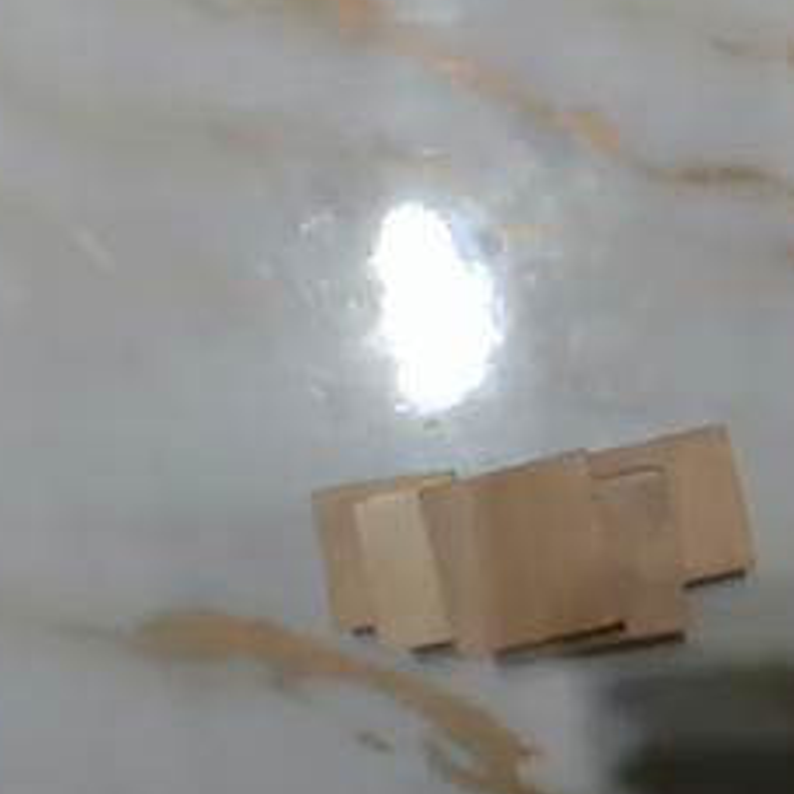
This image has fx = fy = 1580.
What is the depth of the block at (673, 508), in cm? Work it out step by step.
True size ≈ 2.9 cm
Endpoints: (658, 443), (690, 579)
Size in the image = √((690 − 658)² + (579 − 443)²) = 140 px
Depth = focal length × true size / size in the image = 1580 × 2.9 / 140 = 32.7 cm
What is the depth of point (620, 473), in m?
0.31
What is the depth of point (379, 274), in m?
0.35
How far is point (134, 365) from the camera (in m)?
0.35
